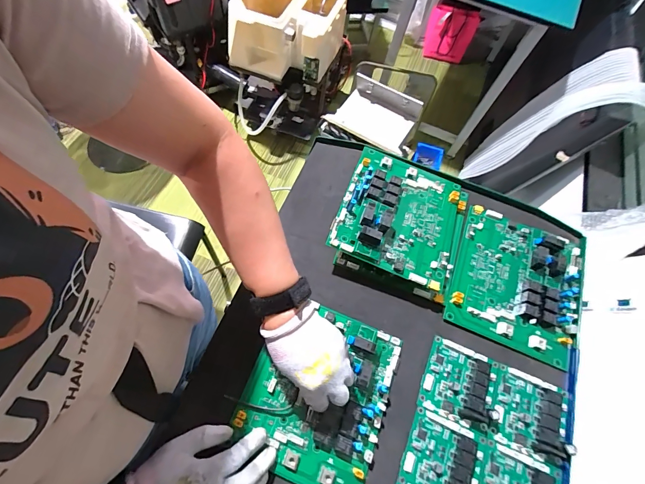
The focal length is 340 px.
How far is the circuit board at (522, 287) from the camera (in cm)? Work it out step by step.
Endpoints: (450, 271), (579, 321)
Actual size ≈ 20.7 cm
Size in pixels = √((579 − 450)² + (321 − 271)²) = 138 px
Depth = focal length × actual size ÷ size in pixels = 340 × 20.7 ÷ 138 = 51.0 cm
